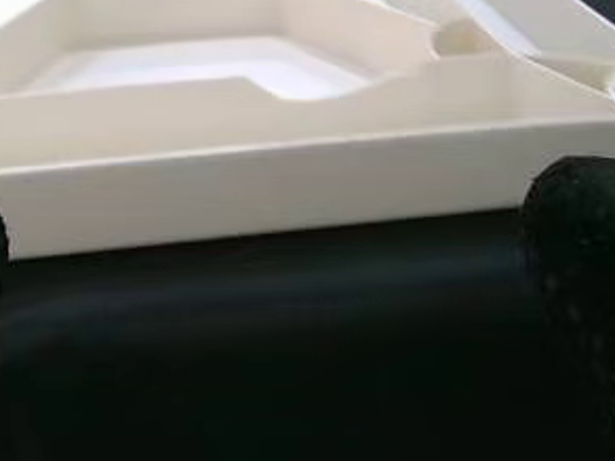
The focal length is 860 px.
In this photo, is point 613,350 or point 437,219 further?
point 437,219

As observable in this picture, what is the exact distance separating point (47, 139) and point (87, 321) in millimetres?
68

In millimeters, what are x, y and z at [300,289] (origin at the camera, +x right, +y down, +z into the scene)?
(-3, 17, 265)

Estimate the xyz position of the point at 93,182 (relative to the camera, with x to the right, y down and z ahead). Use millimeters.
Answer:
(-63, -14, 248)

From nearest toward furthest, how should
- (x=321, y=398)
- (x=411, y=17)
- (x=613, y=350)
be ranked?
1. (x=613, y=350)
2. (x=321, y=398)
3. (x=411, y=17)

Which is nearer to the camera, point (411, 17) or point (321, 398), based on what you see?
point (321, 398)

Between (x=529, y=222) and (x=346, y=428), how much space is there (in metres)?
0.177

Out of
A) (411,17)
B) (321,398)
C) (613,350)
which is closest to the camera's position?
(613,350)

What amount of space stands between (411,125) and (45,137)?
0.130 m

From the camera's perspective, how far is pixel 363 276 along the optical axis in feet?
0.880

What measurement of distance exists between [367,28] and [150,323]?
18.4cm

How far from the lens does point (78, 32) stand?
0.375m

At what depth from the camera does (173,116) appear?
0.948ft

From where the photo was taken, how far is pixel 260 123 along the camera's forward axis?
0.975ft

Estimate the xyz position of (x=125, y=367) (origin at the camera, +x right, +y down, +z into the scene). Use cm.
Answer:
(-5.2, 3.9, 24.7)

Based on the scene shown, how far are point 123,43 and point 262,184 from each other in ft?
0.526

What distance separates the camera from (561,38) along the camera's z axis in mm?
375

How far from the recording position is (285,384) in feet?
0.855

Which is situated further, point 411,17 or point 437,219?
point 411,17

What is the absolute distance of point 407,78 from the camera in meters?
0.310

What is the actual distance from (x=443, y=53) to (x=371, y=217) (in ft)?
0.349

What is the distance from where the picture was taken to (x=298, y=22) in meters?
0.400

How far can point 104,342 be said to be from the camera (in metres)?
0.247
